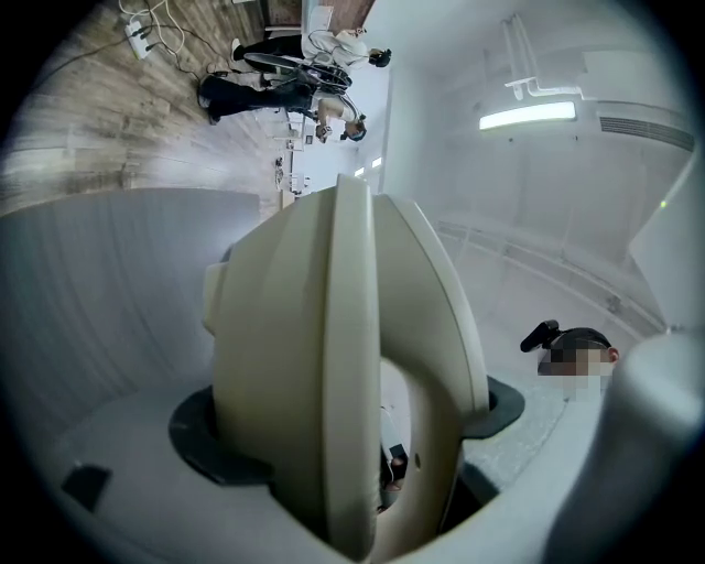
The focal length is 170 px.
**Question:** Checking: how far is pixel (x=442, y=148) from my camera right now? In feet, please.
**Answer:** 7.4 ft

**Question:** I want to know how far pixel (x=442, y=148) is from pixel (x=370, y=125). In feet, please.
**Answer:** 10.4 ft

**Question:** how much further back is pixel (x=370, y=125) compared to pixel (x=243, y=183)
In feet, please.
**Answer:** 6.7 ft

